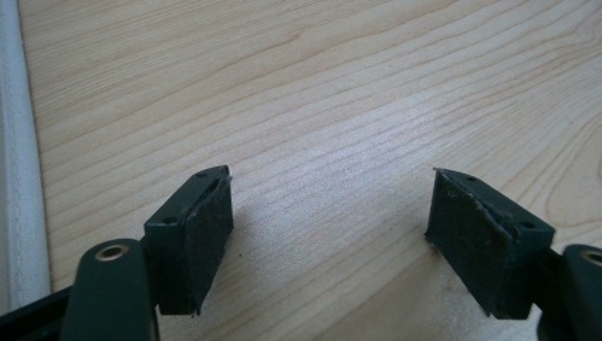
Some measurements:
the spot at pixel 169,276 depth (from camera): 0.07 m
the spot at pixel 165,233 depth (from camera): 0.07 m
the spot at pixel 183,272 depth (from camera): 0.07 m
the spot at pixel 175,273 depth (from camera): 0.07 m
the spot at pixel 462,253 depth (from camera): 0.10 m
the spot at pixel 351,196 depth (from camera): 0.17 m
